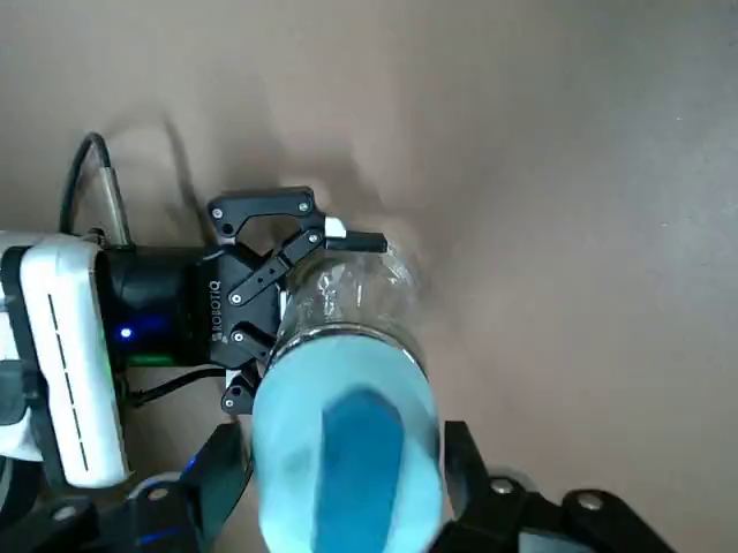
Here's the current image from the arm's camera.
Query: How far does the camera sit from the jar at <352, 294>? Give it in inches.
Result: 7.7in.
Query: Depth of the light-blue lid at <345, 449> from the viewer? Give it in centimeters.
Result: 11.1cm.
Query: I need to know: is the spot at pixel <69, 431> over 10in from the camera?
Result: No.
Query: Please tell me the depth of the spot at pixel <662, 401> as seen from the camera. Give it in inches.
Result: 13.4in.
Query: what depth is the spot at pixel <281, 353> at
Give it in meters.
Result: 0.152m.
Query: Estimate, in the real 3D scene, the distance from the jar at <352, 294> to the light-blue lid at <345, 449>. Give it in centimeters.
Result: 9.2cm.
